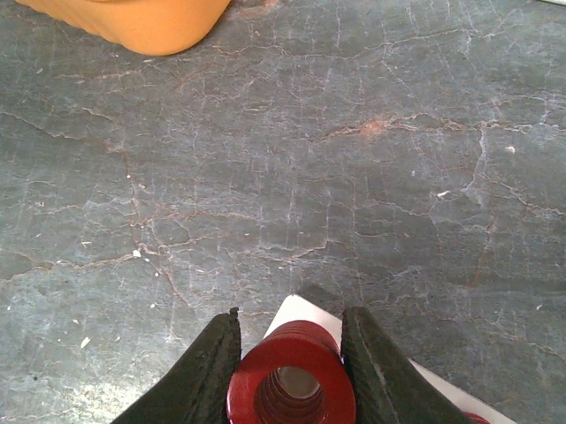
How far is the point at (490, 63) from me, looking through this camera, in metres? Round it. 0.20
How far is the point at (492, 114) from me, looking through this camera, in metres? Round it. 0.19
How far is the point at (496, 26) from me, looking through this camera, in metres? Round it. 0.21
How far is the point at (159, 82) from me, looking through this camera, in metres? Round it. 0.22
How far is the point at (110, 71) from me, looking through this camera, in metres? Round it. 0.22
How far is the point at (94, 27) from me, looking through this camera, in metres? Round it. 0.21
